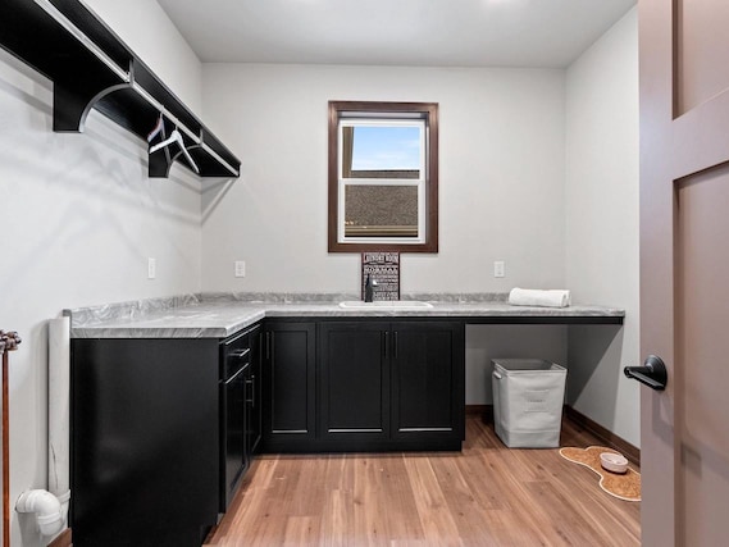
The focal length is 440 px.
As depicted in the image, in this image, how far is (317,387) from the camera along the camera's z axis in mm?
2669

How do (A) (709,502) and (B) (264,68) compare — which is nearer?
(A) (709,502)

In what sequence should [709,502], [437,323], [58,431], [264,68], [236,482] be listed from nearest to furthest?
[709,502] → [58,431] → [236,482] → [437,323] → [264,68]

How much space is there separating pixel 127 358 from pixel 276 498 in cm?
103

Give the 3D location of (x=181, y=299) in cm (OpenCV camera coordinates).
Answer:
(-121, 17, 290)

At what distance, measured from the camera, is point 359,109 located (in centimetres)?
334

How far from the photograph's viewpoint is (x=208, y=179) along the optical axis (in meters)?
3.31

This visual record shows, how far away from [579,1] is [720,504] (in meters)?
2.83

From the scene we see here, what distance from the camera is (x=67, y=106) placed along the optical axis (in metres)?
1.68

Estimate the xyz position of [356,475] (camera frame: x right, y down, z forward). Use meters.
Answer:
(-0.04, 1.12, 2.41)

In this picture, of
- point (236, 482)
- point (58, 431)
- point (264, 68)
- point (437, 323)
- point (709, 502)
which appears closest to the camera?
point (709, 502)

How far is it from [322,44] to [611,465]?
3.21 m

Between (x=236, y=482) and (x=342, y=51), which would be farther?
(x=342, y=51)

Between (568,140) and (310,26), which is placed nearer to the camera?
(310,26)

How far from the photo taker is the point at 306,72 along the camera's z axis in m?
3.32

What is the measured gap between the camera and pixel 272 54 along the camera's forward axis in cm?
318

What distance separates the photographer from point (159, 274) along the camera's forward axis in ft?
8.52

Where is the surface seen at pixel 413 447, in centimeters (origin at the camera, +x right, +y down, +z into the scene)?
(30, 108, 271)

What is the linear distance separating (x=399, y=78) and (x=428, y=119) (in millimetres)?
383

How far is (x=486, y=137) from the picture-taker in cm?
340

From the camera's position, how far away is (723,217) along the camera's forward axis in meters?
0.72

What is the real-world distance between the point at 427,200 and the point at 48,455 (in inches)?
108

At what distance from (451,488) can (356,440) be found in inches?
25.7
